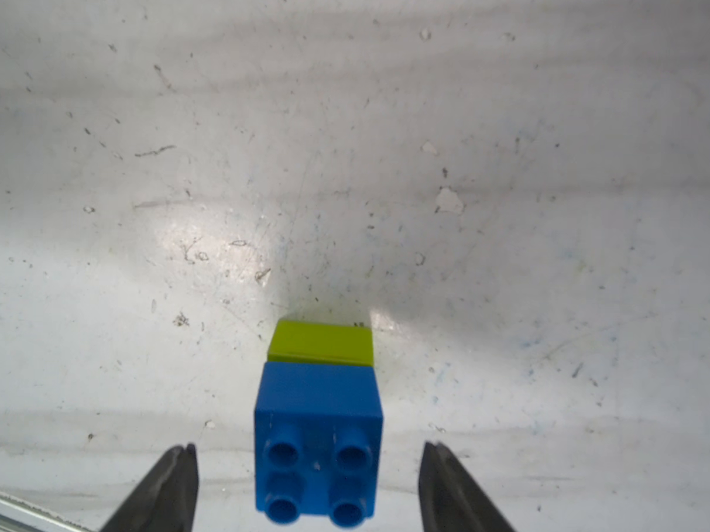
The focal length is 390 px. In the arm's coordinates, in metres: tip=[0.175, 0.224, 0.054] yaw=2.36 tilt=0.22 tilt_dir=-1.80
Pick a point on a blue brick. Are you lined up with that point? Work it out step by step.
Blue brick: at (319, 439)
Spot straight below the gripper: (313, 460)
Offset right in the picture ≈ 0.001 m
Offset up in the picture ≈ 0.006 m
Picture right, in the arm's axes = (cos(yaw), sin(yaw)) = (cos(2.36), sin(2.36)) = (-0.710, 0.704)
Picture up, in the arm's axes = (-sin(yaw), cos(yaw)) = (-0.704, -0.710)
Move = offset right × picture right + offset up × picture up = 0.001 × (-0.710, 0.704) + 0.006 × (-0.704, -0.710) = (-0.005, -0.004) m
New position = tip + move = (0.175, 0.224) + (-0.005, -0.004) = (0.170, 0.220) m
Distance to move = √((-0.005)² + (-0.004)²) = 0.006 m
Lined up (within 0.02 m)? 0.006 < 0.02, so yes
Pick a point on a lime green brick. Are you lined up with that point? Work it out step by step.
Lime green brick: at (322, 341)
Spot straight below the gripper: (313, 460)
Offset right in the picture ≈ -0.001 m
Offset up in the picture ≈ 0.014 m
Picture right, in the arm's axes = (cos(yaw), sin(yaw)) = (cos(2.36), sin(2.36)) = (-0.710, 0.704)
Picture up, in the arm's axes = (-sin(yaw), cos(yaw)) = (-0.704, -0.710)
Move = offset right × picture right + offset up × picture up = -0.001 × (-0.710, 0.704) + 0.014 × (-0.704, -0.710) = (-0.009, -0.011) m
New position = tip + move = (0.175, 0.224) + (-0.009, -0.011) = (0.166, 0.213) m
Distance to move = √((-0.009)² + (-0.011)²) = 0.014 m
Lined up (within 0.02 m)? 0.014 < 0.02, so yes
